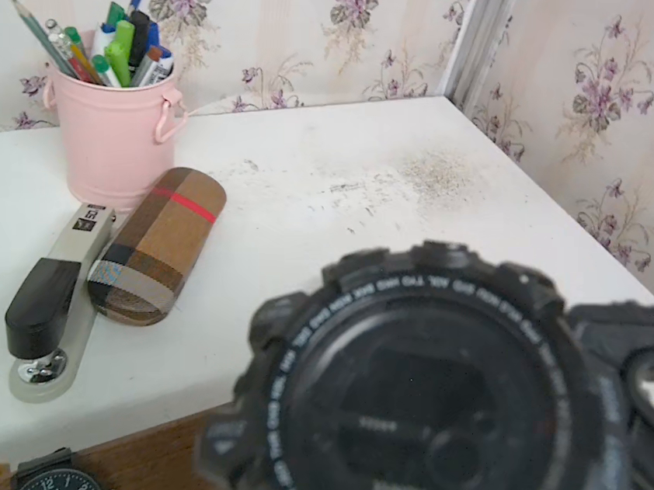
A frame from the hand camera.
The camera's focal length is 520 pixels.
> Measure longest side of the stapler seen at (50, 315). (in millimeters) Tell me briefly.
In real life, the stapler seen at (50, 315) is about 144 mm long.
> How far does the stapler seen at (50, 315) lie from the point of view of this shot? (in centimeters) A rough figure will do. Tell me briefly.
Looking through the camera, the stapler seen at (50, 315) is about 32 cm away.
